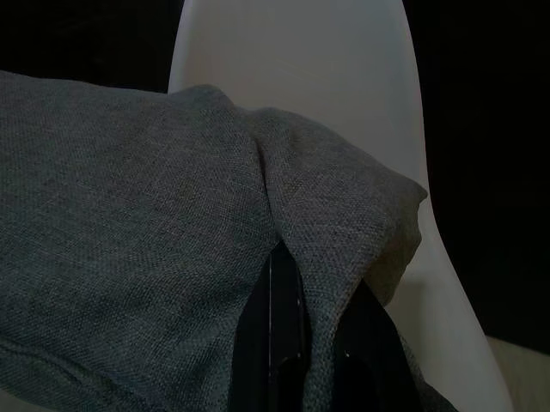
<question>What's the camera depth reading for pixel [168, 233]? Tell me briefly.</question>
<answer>4.2in or so.</answer>
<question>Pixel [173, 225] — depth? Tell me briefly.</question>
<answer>Depth: 4.3in.</answer>
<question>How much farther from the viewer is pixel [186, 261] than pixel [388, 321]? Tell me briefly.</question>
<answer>1.1in farther.</answer>
